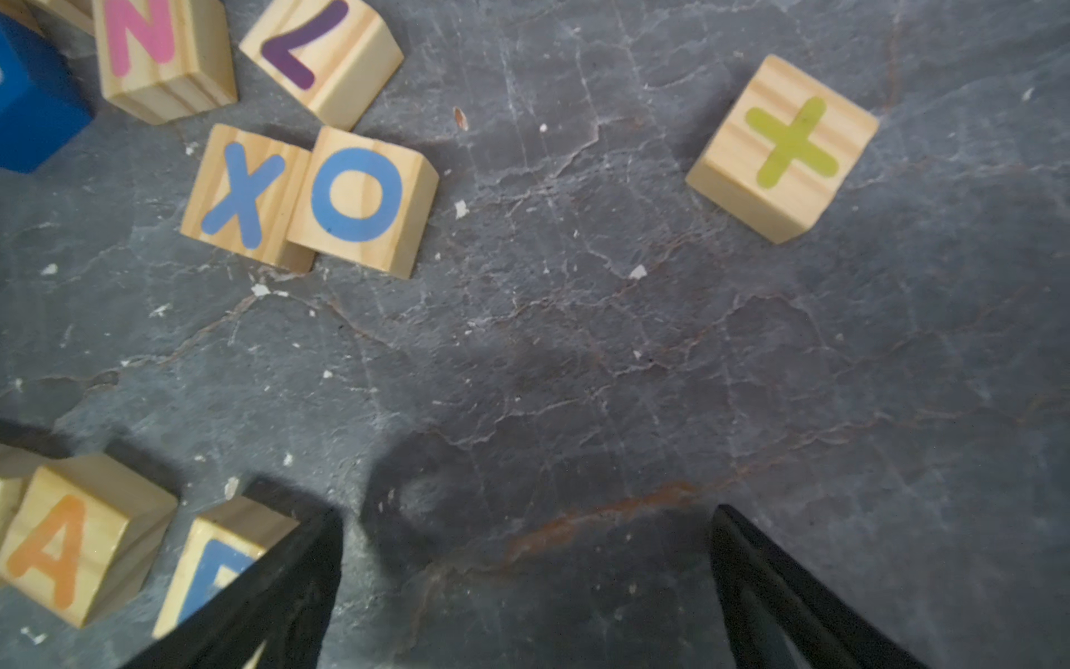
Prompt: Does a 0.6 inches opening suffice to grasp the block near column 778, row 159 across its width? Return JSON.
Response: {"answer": false}

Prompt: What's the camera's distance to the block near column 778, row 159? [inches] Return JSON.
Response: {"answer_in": 3.5}

